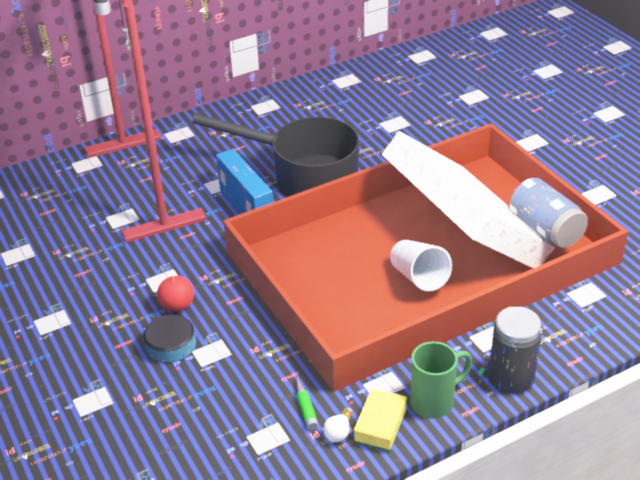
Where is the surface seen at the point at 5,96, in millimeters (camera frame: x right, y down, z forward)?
(-627, -286, 2042)

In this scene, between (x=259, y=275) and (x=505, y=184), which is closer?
(x=259, y=275)

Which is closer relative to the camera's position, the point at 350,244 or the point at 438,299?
the point at 438,299

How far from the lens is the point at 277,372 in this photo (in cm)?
167.2

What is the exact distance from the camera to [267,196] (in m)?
1.901

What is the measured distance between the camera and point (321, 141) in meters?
2.106

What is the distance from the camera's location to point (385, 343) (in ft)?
5.352

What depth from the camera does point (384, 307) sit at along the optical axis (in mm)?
1777

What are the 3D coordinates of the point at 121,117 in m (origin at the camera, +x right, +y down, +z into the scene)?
(-0.413, -0.255, 2.131)

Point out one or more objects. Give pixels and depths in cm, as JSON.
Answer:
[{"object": "can", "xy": [169, 338], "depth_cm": 168.9}, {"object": "sponge", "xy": [380, 420], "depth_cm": 154.6}]

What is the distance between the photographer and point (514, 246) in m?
1.762

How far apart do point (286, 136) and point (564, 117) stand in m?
0.617

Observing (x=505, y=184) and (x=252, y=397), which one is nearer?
(x=252, y=397)

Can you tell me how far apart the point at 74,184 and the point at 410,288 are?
738 millimetres

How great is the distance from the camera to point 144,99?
5.810ft

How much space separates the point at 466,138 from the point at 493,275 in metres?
0.343

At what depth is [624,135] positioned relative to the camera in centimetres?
215.8

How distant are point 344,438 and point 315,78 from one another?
1061 millimetres
